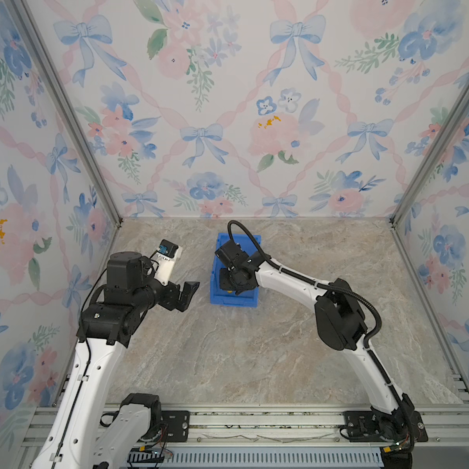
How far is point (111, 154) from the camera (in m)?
1.022
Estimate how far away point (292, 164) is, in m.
1.064
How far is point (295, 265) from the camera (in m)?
1.087
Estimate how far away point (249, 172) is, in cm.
108.9
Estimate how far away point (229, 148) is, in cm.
101.5
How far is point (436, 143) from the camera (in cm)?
96.7
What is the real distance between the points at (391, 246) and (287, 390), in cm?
69.7
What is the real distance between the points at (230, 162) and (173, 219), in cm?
35.2
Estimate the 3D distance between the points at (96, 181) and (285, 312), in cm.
82.6
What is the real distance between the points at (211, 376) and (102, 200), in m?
0.781
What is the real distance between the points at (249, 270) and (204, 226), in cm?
53.4
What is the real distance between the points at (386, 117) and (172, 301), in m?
0.860
